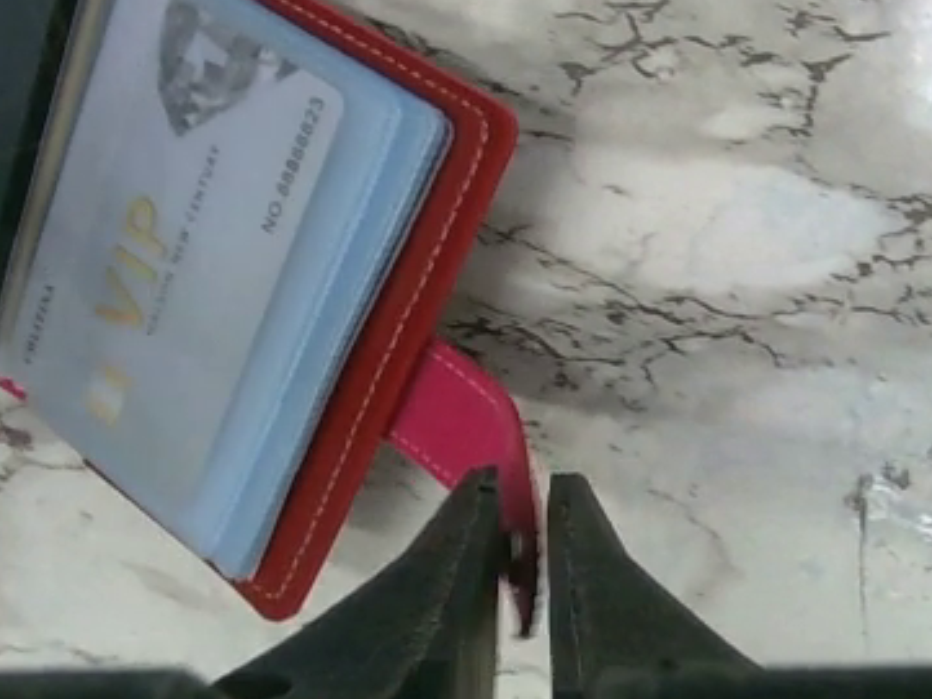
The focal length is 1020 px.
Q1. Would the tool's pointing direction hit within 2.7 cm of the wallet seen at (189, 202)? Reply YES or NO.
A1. NO

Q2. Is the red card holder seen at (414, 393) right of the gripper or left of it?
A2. left

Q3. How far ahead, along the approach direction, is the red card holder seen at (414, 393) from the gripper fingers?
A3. 2.8 cm

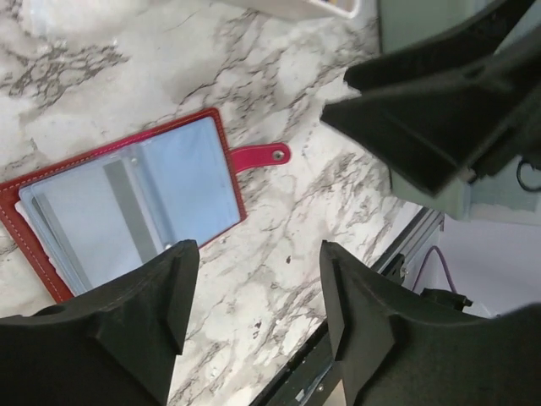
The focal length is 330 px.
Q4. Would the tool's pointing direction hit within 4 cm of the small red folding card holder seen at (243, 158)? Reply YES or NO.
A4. NO

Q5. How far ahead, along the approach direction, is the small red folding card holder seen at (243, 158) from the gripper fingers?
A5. 14.2 cm

